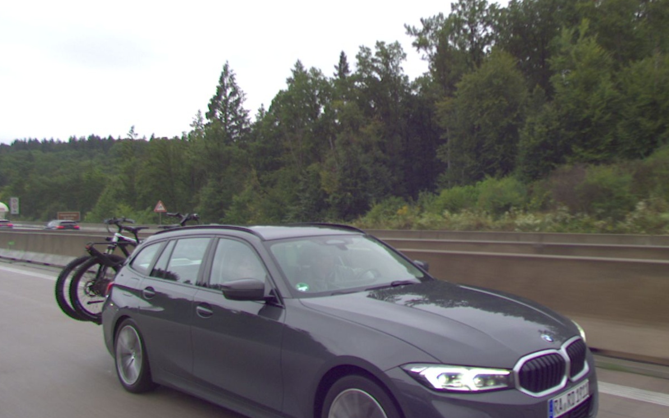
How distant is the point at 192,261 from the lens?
6792 mm

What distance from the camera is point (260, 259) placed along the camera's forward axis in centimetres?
632

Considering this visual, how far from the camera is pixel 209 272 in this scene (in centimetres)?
687

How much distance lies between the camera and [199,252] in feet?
22.7

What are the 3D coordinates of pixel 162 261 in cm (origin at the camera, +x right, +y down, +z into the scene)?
(-194, 59, 662)

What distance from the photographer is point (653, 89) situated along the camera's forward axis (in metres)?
40.4

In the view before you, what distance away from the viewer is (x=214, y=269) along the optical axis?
22.5ft

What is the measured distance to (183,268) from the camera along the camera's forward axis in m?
6.64

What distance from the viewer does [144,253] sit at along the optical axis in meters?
7.03

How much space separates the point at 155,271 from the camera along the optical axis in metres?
6.91
